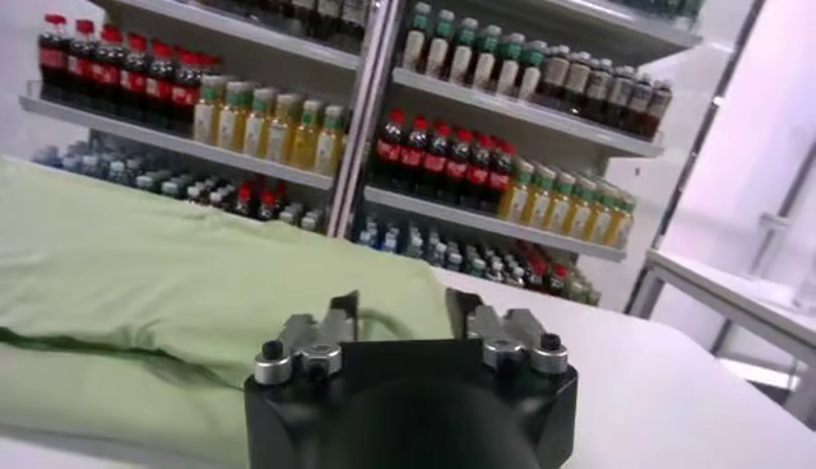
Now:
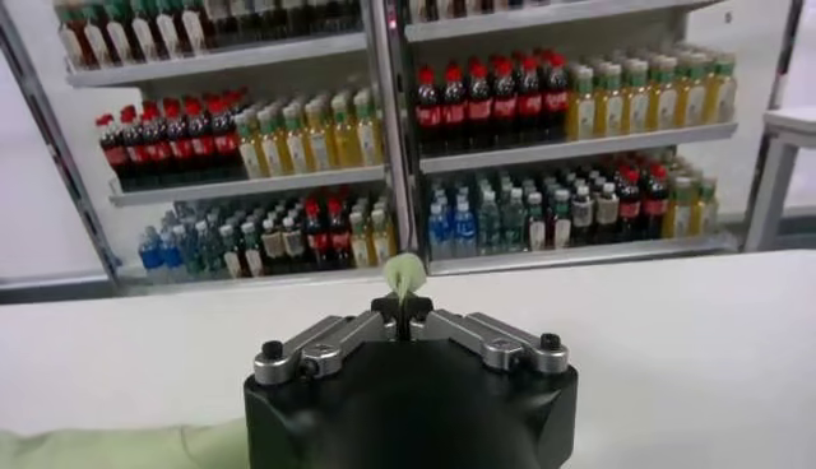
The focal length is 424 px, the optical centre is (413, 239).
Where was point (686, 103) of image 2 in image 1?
[595, 223]
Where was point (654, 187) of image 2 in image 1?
[554, 284]
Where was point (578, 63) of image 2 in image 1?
[522, 159]
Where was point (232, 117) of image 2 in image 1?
[200, 76]
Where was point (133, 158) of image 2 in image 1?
[71, 68]
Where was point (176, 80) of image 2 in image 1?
[152, 18]
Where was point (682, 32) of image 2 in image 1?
[603, 170]
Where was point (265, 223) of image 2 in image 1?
[191, 190]
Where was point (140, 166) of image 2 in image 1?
[76, 79]
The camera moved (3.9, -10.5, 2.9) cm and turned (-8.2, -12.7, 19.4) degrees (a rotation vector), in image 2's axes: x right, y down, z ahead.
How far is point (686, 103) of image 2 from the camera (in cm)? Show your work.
In image 1: (595, 223)
Lens distortion: small
With the camera's turn undone = (595, 223) rotated by (8.2, 12.7, -19.4) degrees = (696, 69)
Parallax in y = 69 − 103 = -34 px
Pixels from centre = 69 − 239 = -170 px
Depth = (focal length × move down − pixels from centre × move ahead) / parallax = (424 × (-10.5) − (-170) × 2.9) / (-34) = (-4452 − (-493)) / (-34) = -3959 / (-34) = 116.4 cm
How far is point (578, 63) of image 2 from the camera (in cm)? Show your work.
In image 1: (522, 159)
Lens distortion: small
With the camera's turn undone = (522, 159) rotated by (8.2, 12.7, -19.4) degrees = (587, 32)
Parallax in y = 32 − 63 = -31 px
Pixels from centre = 32 − 239 = -207 px
Depth = (focal length × move down − pixels from centre × move ahead) / parallax = (424 × (-10.5) − (-207) × 2.9) / (-31) = (-4452 − (-600.3)) / (-31) = -3851.7 / (-31) = 124.2 cm
